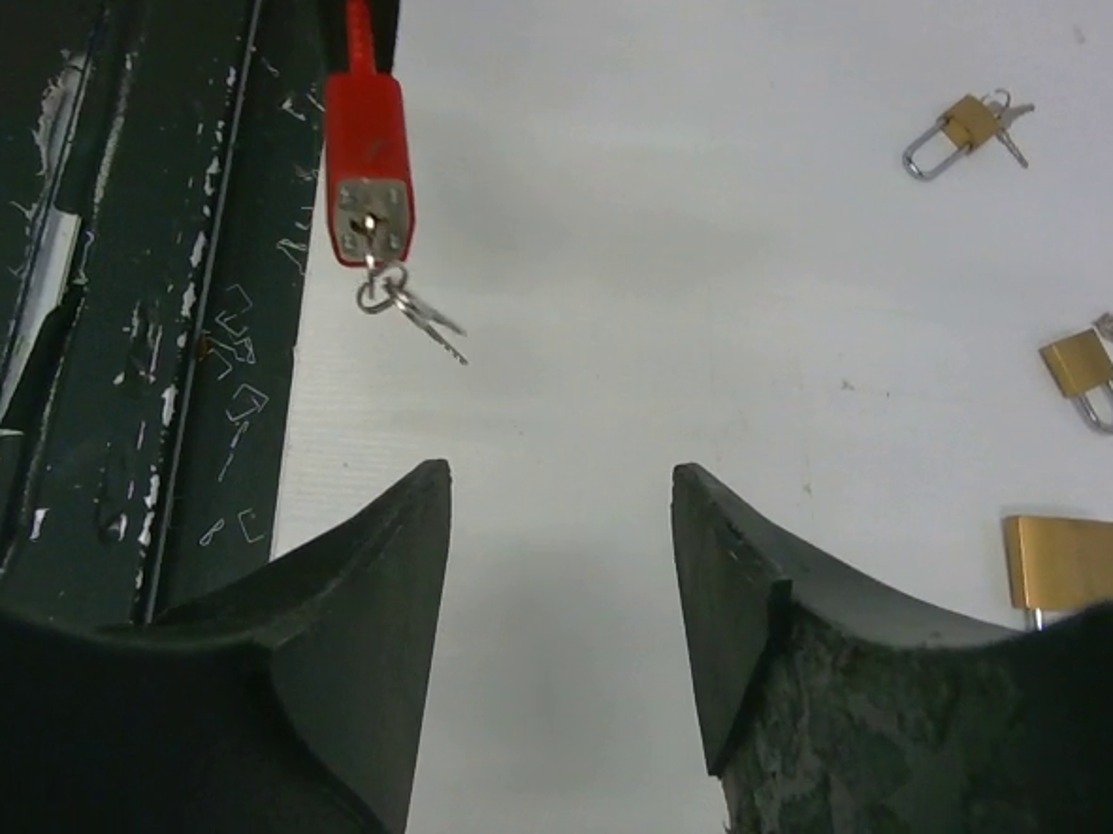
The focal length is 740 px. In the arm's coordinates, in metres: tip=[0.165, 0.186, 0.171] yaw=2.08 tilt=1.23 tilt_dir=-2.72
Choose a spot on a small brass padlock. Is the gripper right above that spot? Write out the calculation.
Small brass padlock: pixel (1078, 362)
Going straight down, the gripper lands at: (466, 569)
Offset right in the image ≈ 0.331 m
Offset up in the image ≈ 0.120 m
Image right, in the arm's axes = (cos(yaw), sin(yaw)) = (cos(2.08), sin(2.08)) = (-0.487, 0.873)
Image up, in the arm's axes = (-sin(yaw), cos(yaw)) = (-0.873, -0.487)
Move = offset right * image right + offset up * image up = 0.331 * (-0.487, 0.873) + 0.120 * (-0.873, -0.487) = (-0.266, 0.231) m
Target = tip + move = (0.165, 0.186) + (-0.266, 0.231) = (-0.101, 0.417) m
Length of the move = sqrt((-0.266)^2 + 0.231^2) = 0.352 m
Lined up (within 0.02 m)? 0.352 >= 0.02, so no
